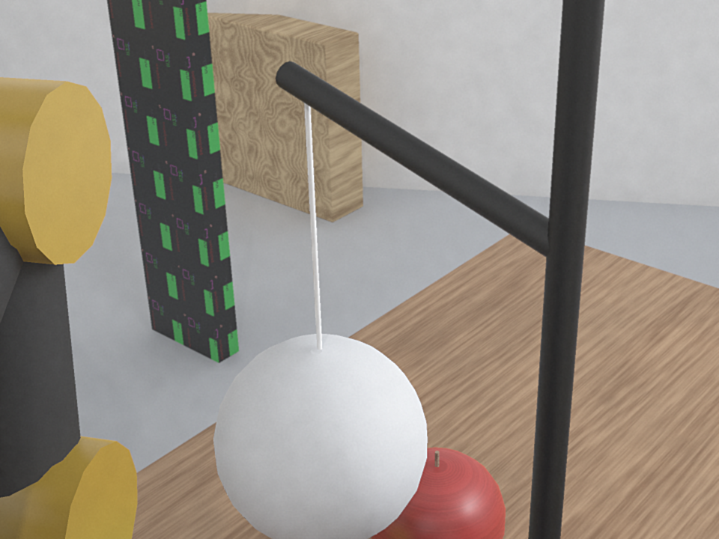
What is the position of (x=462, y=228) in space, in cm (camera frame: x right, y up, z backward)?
(25.9, 10.3, -276.1)

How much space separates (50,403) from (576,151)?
0.942ft

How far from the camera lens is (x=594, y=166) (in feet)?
9.34

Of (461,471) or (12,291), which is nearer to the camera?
(12,291)

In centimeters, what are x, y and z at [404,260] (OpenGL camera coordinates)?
(10.7, 2.2, -262.3)

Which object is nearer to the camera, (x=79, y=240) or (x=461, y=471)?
(x=79, y=240)

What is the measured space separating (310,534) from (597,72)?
0.546 feet

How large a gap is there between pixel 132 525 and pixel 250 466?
0.21 m

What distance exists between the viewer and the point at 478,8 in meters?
2.71

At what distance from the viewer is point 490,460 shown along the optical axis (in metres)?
0.77

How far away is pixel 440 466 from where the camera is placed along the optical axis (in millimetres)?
642

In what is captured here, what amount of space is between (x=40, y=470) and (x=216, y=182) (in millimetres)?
1660

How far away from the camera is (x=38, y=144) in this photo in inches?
15.39

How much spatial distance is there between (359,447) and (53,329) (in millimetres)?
177

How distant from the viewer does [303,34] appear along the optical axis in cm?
264.9

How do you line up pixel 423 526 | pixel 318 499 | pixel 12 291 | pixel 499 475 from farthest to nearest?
pixel 499 475
pixel 423 526
pixel 12 291
pixel 318 499

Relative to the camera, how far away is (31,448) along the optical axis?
0.44m

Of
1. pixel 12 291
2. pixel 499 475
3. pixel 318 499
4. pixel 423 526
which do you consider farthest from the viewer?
pixel 499 475

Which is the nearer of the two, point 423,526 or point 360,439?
point 360,439

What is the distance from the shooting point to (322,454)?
1.020ft

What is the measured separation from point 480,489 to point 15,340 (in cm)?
30.9

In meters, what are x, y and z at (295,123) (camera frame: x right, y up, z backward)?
(-0.161, 0.367, -2.751)

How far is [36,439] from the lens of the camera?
1.456ft
